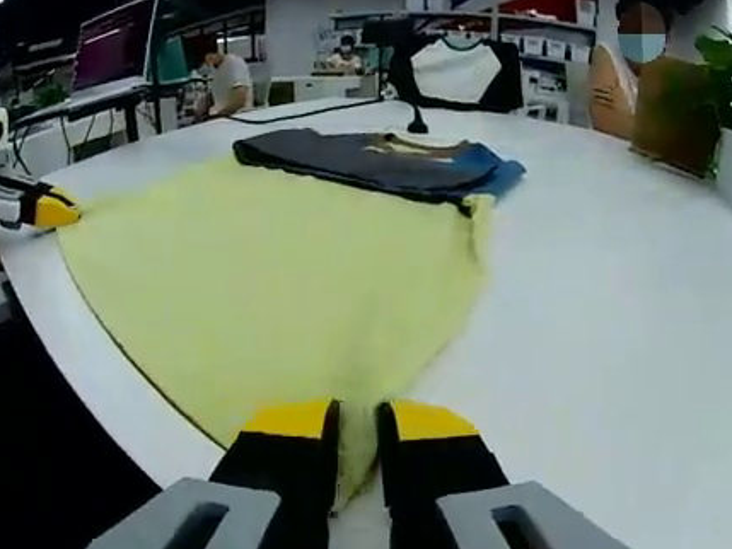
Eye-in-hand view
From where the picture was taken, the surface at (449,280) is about 20cm away.
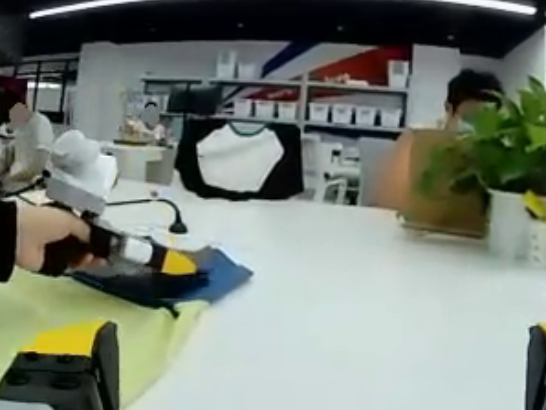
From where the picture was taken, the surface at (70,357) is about 9cm away.
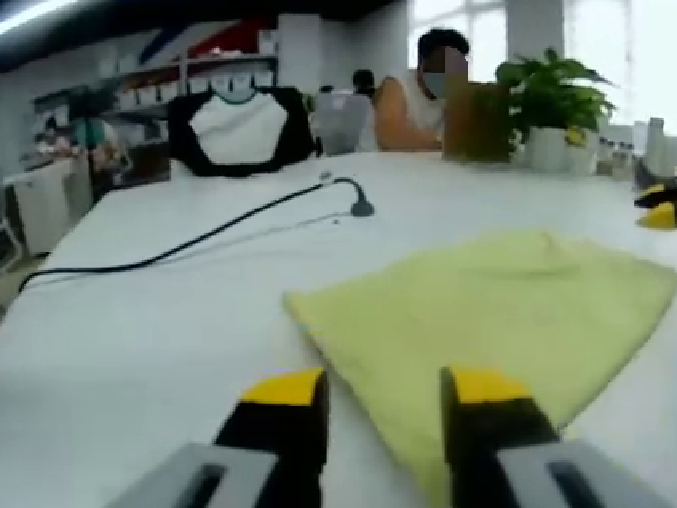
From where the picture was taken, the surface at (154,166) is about 427cm away.
